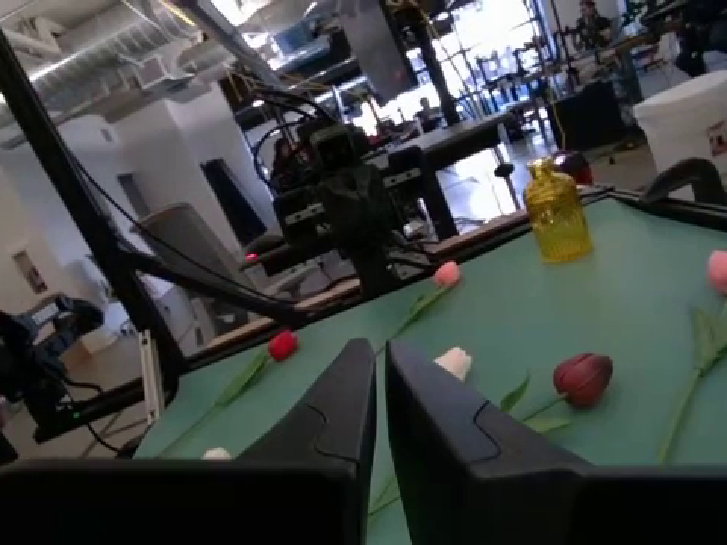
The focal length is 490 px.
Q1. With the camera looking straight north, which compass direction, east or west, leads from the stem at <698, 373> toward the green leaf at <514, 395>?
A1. west

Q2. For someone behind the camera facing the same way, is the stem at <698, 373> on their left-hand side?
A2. no

